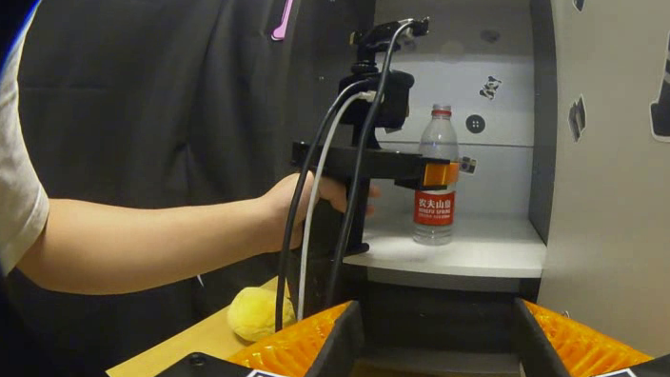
[request] Which lies at a shorter distance from the camera: the spot at pixel (653,84) or the spot at pixel (257,141)?
[reply] The spot at pixel (653,84)
[request] Give me the range from the camera to the spot at pixel (580,283). Measure in metres. Round it.
[reply] 0.17 metres
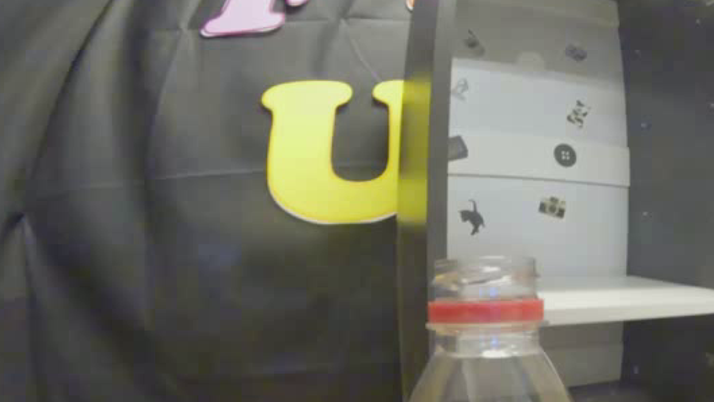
[request] Which lies at a shorter distance from the camera: the spot at pixel (494,375) or the spot at pixel (141,364)?
[reply] The spot at pixel (494,375)
[request] Give me the range from the camera to the spot at pixel (236,328). Measure in metres. Round it.
[reply] 0.73 metres
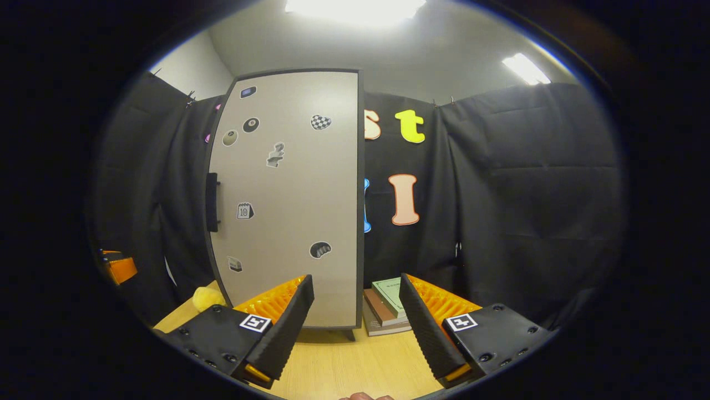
[request] Which lies at a shorter distance from the camera: the spot at pixel (479,241) or the spot at pixel (373,250)?
[reply] The spot at pixel (479,241)
[request] Give me the range from the camera to the spot at pixel (492,229). Measure in metres. Round it.
[reply] 0.66 metres
